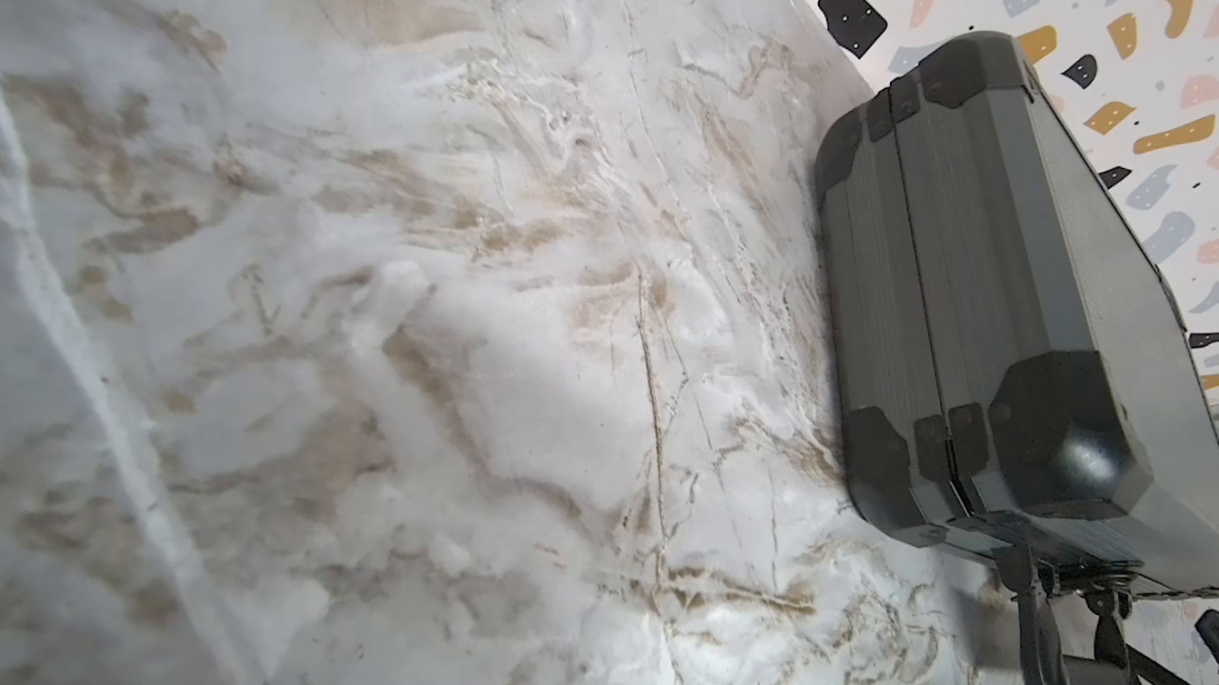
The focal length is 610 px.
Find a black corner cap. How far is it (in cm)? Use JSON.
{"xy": [1072, 472], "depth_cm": 20.4}
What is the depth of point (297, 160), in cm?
15.2
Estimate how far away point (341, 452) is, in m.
0.140
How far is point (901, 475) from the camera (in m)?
0.248
